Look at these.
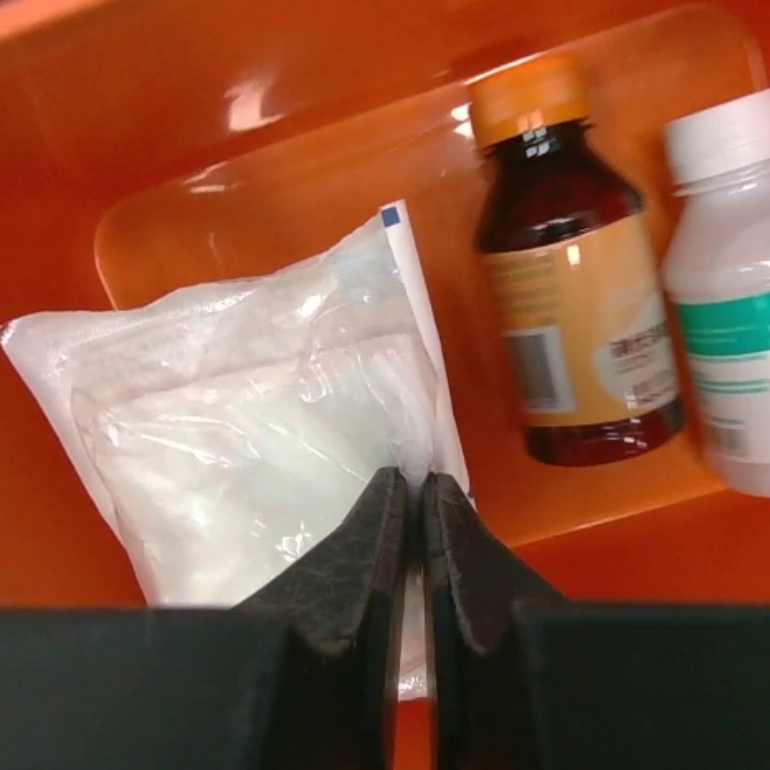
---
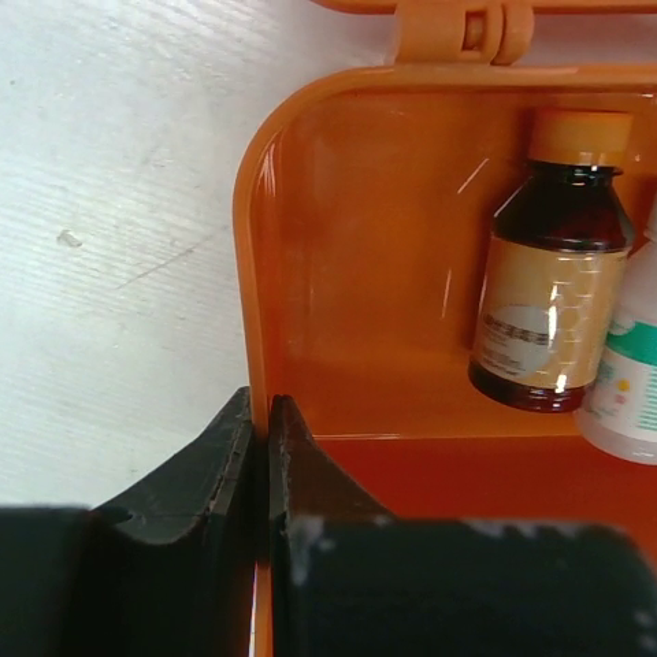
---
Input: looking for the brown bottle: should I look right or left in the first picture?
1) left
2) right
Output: 2
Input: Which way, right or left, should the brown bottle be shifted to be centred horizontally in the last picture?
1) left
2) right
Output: 1
